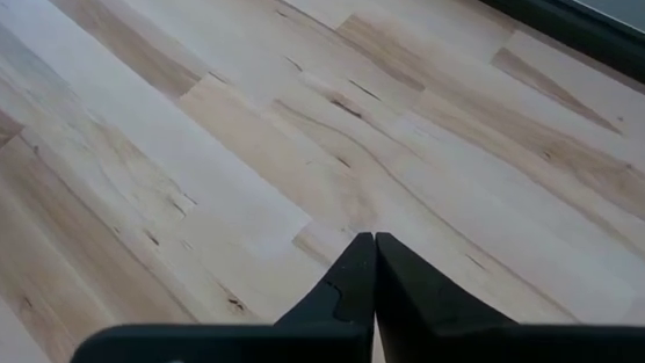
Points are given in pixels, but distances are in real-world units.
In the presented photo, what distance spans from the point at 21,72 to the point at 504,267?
1.433ft

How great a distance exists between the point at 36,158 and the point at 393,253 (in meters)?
0.337

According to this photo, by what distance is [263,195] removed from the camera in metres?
0.271

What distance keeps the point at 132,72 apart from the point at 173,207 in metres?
0.140

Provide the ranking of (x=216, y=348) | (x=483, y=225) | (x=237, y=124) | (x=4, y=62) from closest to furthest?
(x=216, y=348) → (x=483, y=225) → (x=237, y=124) → (x=4, y=62)

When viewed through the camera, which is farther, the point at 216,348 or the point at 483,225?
the point at 483,225

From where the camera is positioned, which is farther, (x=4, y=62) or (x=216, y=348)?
(x=4, y=62)

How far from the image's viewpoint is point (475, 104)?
274 millimetres

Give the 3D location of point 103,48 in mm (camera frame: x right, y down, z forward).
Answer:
(-199, -122, 354)

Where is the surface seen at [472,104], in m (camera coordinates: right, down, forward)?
(0.111, -0.056, 0.274)

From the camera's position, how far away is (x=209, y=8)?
1.162ft

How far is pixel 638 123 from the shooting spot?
0.248m

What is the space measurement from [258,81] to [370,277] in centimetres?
26.4

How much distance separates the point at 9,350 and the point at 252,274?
16.6 centimetres

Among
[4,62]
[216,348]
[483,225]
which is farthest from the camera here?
[4,62]

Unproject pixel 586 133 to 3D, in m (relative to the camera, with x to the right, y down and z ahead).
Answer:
(0.182, -0.033, 0.251)

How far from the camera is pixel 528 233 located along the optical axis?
23.3 centimetres

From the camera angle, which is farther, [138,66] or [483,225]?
[138,66]

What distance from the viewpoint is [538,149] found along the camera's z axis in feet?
0.830

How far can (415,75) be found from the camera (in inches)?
11.46

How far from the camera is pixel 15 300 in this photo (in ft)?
0.876

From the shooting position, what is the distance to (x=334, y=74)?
303 mm

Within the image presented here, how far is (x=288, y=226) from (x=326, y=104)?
0.100 m
